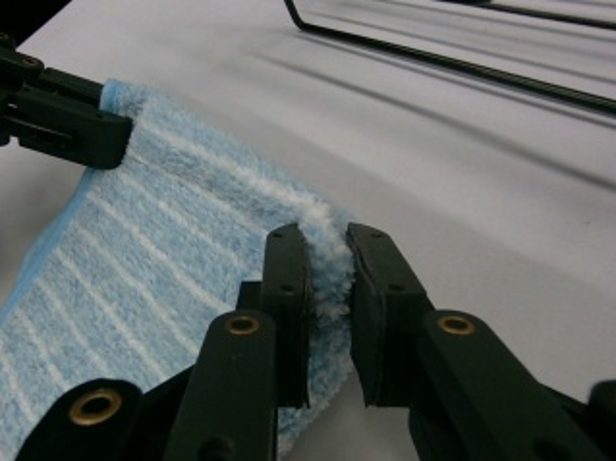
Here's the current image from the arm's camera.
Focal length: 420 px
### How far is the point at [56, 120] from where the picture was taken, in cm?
15.4 centimetres.

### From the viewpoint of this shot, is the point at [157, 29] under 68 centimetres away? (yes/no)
yes

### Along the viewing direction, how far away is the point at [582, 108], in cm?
It's 14.8 centimetres away.

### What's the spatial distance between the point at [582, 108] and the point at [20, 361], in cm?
Roughly 21.6 centimetres in a straight line.

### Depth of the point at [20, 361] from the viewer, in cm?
Estimated at 14.4 centimetres.

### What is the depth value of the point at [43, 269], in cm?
The camera is 16.9 centimetres from the point at [43, 269].

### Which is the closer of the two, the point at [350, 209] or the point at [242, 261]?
The point at [242, 261] is closer to the camera.

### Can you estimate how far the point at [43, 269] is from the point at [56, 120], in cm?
Somewhere around 6.2 centimetres.

